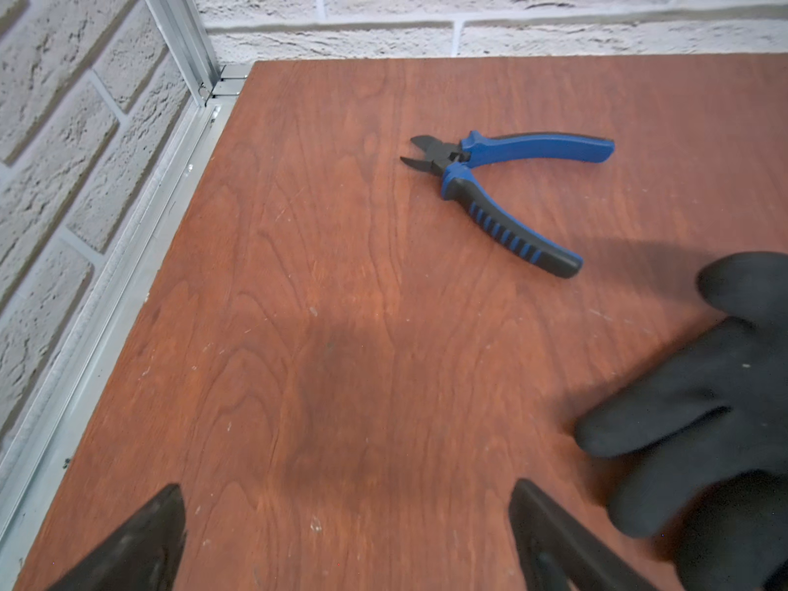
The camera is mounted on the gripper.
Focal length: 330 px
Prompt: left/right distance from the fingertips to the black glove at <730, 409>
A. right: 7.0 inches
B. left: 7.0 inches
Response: A

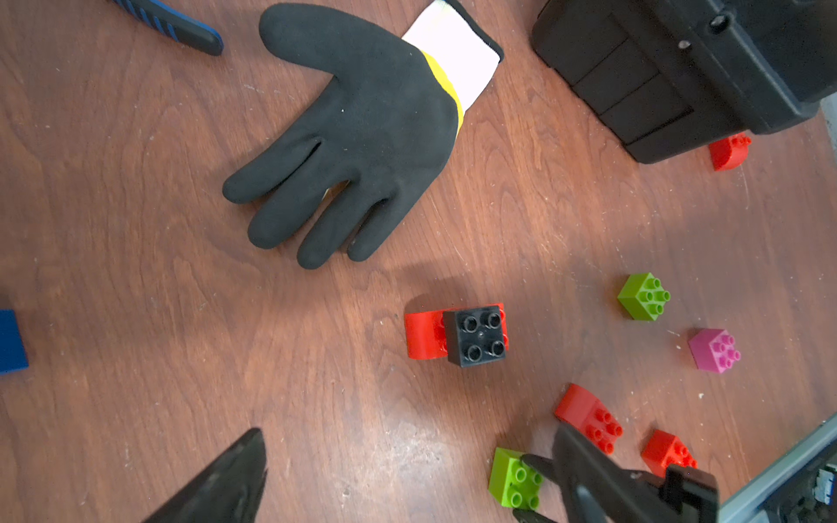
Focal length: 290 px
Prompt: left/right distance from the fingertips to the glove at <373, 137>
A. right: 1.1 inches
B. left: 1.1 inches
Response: B

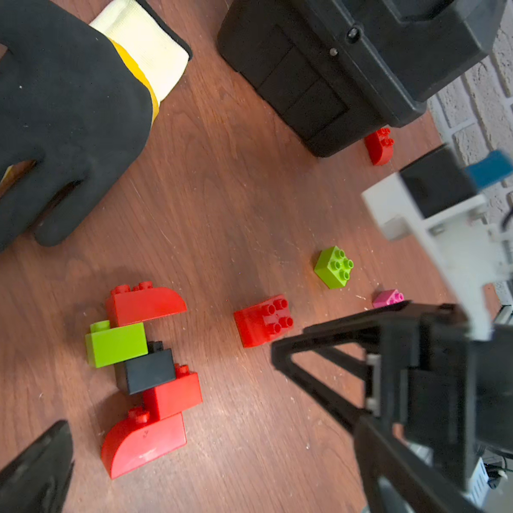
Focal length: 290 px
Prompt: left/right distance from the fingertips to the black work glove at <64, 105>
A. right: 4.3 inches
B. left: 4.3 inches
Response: B

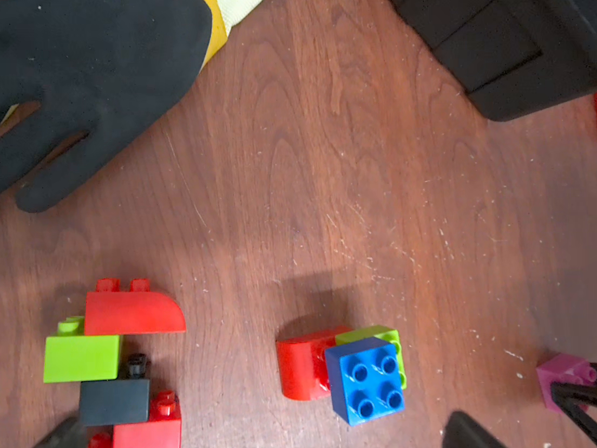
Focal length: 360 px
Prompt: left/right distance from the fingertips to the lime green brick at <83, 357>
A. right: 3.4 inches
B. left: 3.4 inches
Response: B

